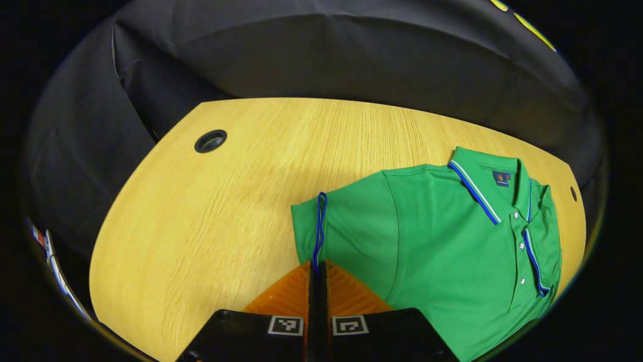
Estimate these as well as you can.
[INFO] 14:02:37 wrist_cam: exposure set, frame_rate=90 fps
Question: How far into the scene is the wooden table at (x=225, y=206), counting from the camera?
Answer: 17 cm

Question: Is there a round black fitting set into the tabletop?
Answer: Yes, there is a round black fitting in the tabletop.

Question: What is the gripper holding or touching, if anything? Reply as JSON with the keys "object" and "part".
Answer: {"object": "green polo shirt", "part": "blue-trimmed sleeve edge"}

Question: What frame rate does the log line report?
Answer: 90 fps

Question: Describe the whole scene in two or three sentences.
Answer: A green polo shirt with blue and white trim lies on a light wood tabletop, seen through a wide-angle lens. Orange gripper fingers on black mounts with square markers reach in from the bottom of the view. Dark fabric surrounds the far side of the table.

